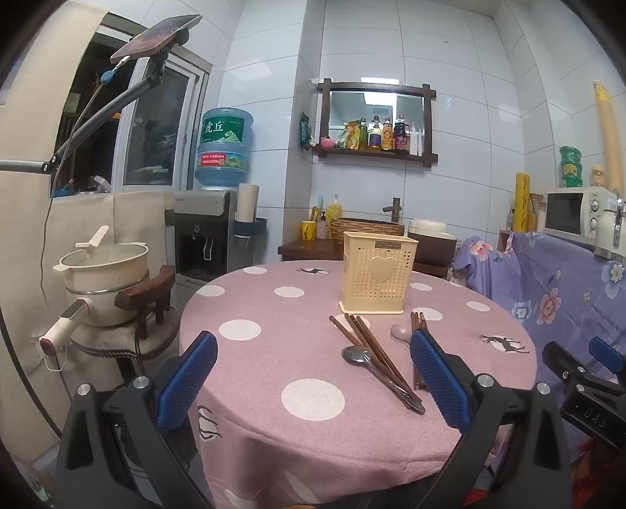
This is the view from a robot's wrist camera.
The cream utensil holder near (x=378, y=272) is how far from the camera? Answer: I'd say 450 mm.
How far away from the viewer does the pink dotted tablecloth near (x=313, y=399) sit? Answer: The pink dotted tablecloth near (x=313, y=399) sits about 238 mm away.
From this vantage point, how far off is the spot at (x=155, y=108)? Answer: Close to 804 mm.
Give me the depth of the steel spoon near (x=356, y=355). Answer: Roughly 316 mm.
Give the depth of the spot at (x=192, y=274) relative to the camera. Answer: That's 1078 mm.
